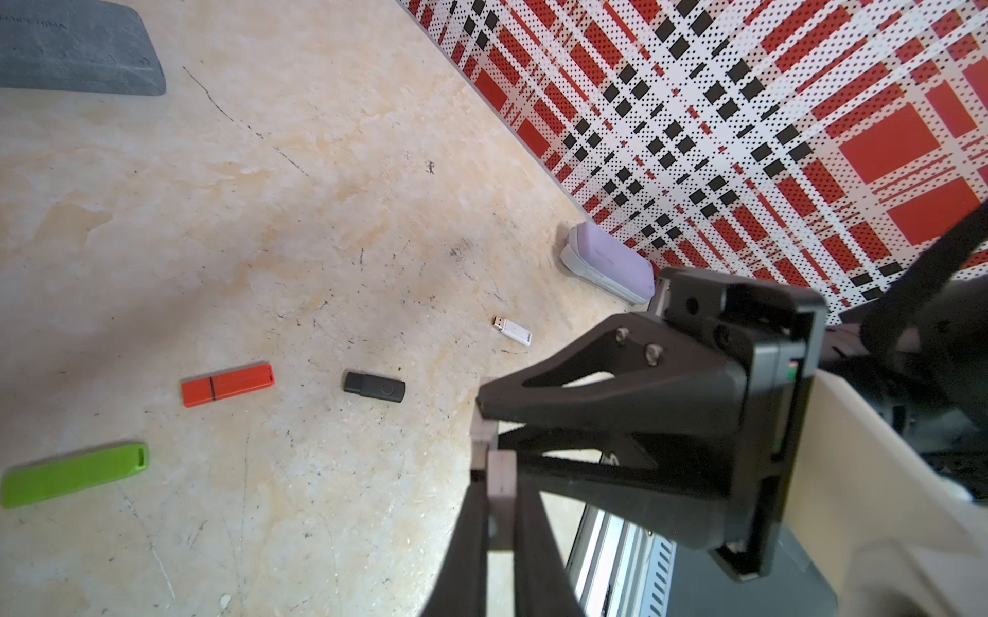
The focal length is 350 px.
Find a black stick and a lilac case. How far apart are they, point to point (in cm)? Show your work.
Black stick: pixel (374, 384), depth ≈ 32.0 cm
Lilac case: pixel (607, 262), depth ≈ 53.1 cm
Gap in the image plane ≈ 30.9 cm
Depth gap = 53.1 − 32.0 = 21.1 cm
Total distance = √(gap in the image plane² + depth gap²) = √(30.9² + 21.1²) = 37.4 cm
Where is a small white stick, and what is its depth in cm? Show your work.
Location: (511, 331)
Edges: (492, 319), (531, 340)
Apparent span = √((531 − 492)² + (340 − 319)²) = 44 px
True span ≈ 5.7 cm
Depth = focal length × true span / apparent span = 350 × 5.7 / 44 = 45.3 cm
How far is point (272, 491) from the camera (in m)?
0.26
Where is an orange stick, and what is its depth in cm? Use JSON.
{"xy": [227, 384], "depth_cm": 26.4}
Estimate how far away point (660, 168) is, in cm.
60.0
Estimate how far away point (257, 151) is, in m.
0.35
